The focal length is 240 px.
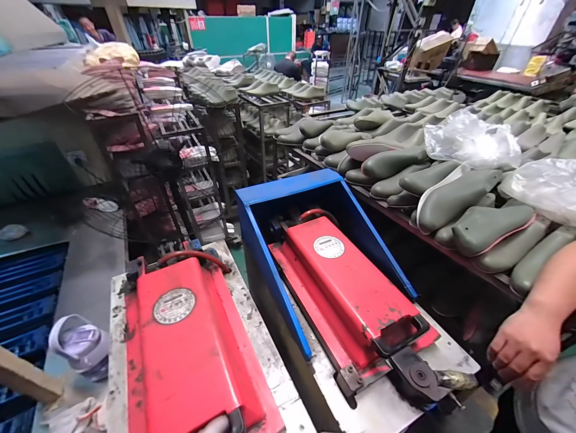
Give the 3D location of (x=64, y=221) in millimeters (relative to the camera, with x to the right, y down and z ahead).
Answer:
(-1224, 30, 1332)

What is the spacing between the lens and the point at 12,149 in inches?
52.47

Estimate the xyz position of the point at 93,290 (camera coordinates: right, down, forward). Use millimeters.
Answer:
(-798, 305, 999)

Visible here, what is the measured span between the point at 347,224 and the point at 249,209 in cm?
38.6

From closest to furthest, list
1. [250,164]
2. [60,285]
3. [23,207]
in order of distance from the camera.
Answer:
[60,285] < [23,207] < [250,164]

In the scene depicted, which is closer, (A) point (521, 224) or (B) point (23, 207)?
(A) point (521, 224)

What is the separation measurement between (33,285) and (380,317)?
137.4cm

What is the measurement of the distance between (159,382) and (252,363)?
7.82 inches

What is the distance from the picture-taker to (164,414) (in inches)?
17.28

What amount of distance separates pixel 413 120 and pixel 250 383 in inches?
58.14

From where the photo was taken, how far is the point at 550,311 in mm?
483

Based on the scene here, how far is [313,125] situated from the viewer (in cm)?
117.8

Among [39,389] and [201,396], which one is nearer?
[201,396]

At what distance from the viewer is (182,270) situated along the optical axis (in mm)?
688

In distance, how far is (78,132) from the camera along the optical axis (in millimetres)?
1378

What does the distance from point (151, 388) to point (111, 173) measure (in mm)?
1376

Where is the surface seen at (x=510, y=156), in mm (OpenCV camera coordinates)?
(659, -178, 721)

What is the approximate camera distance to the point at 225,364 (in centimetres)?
51.5

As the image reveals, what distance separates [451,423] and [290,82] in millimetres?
2727

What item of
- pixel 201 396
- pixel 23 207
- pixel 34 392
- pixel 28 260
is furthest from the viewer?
pixel 23 207

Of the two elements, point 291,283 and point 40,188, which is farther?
point 40,188

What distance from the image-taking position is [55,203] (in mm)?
1480

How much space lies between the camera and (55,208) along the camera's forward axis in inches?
57.94
